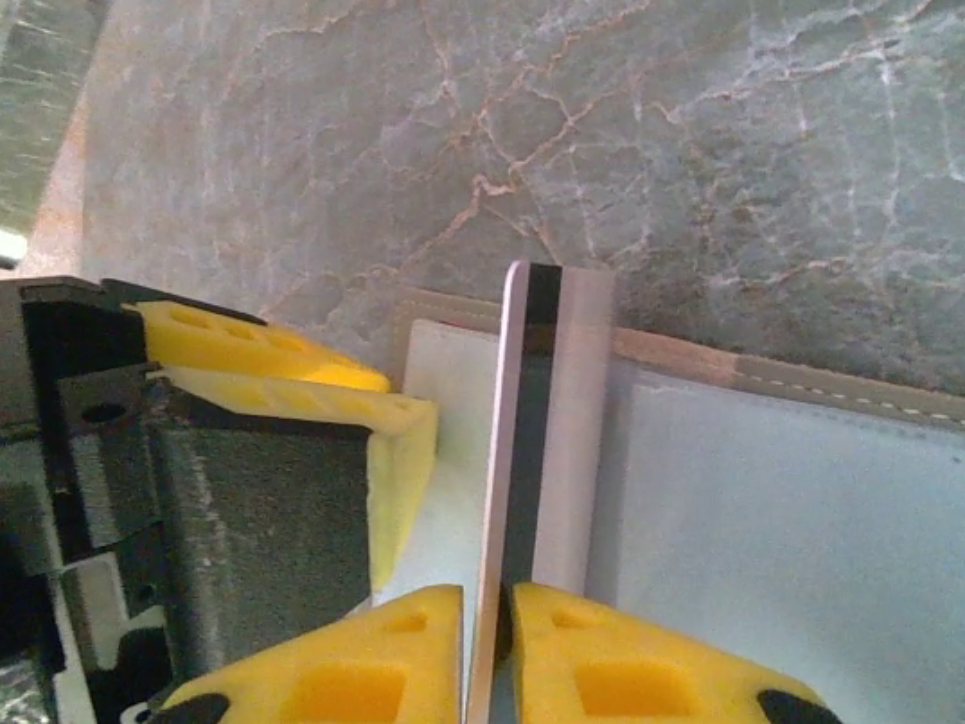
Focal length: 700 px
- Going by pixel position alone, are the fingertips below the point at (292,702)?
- No.
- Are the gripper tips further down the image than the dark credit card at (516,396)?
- Yes.
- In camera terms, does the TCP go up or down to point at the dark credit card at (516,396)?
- To be aimed dead at the dark credit card at (516,396), I should move in my camera view up.
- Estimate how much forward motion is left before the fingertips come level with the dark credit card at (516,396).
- The approach depth from the fingertips to the dark credit card at (516,396) is about 0.019 m.
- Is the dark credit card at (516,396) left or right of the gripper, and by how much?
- In the left-right direction, the dark credit card at (516,396) is displaced from the claw by 0.004 m right.
